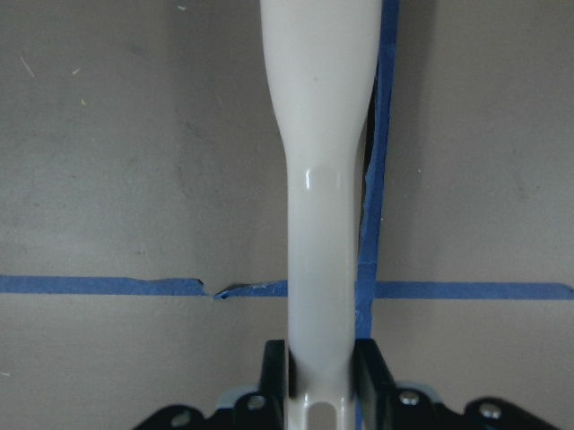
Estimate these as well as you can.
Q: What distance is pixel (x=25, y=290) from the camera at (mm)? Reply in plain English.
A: Pixel (x=25, y=290) appears at a camera distance of 215 mm.
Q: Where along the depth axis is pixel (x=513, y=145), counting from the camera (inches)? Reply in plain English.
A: The depth of pixel (x=513, y=145) is 8 in.
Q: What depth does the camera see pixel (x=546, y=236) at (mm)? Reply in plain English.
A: The distance between the lens and pixel (x=546, y=236) is 207 mm.
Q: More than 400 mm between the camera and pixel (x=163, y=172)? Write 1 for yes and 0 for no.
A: 0
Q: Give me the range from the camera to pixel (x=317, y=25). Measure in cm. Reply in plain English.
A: In this image, the depth of pixel (x=317, y=25) is roughly 13 cm.
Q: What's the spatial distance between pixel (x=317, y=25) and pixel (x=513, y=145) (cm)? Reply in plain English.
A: Straight-line distance, pixel (x=317, y=25) to pixel (x=513, y=145): 12 cm.
